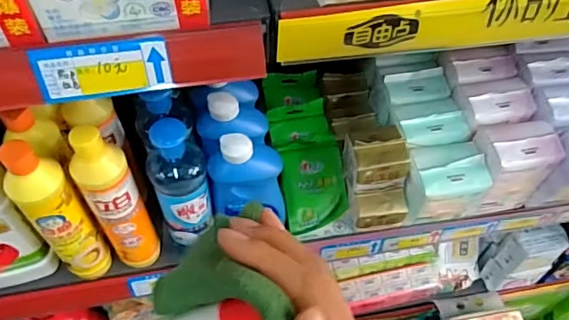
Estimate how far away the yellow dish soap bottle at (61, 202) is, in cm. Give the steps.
Opposite edges: (2, 142), (107, 272)
True size ≈ 18.0 cm
Size in the image = √((107 − 2)² + (272 − 142)²) = 167 px
Focal length ≈ 500 px
Depth = focal length × true size / size in the image = 500 × 18.0 / 167 = 53.9 cm
